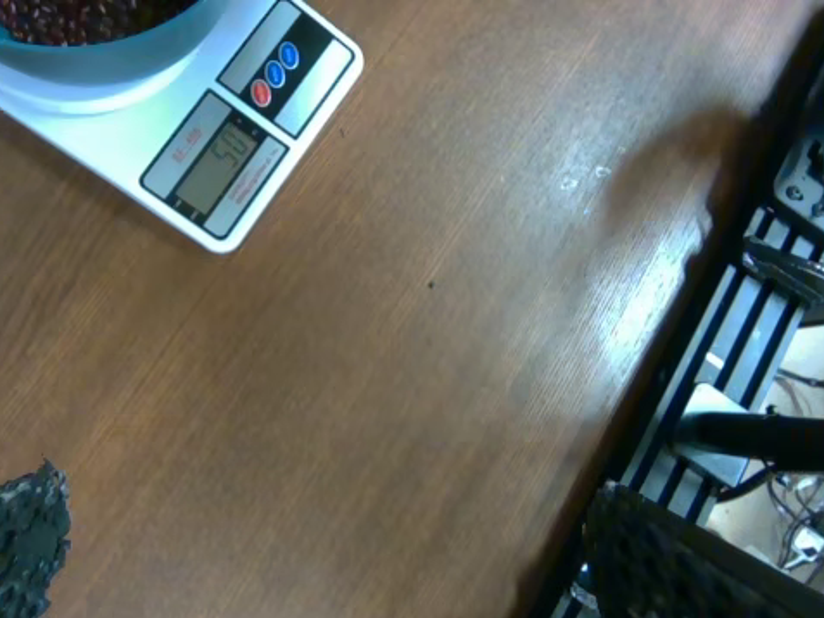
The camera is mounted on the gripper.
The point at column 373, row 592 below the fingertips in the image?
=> Yes.
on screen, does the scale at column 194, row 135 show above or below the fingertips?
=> In the camera image, the scale at column 194, row 135 is above the fingertips.
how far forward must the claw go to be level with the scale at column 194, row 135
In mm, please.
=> I'd say 250 mm.
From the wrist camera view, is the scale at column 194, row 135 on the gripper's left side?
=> yes
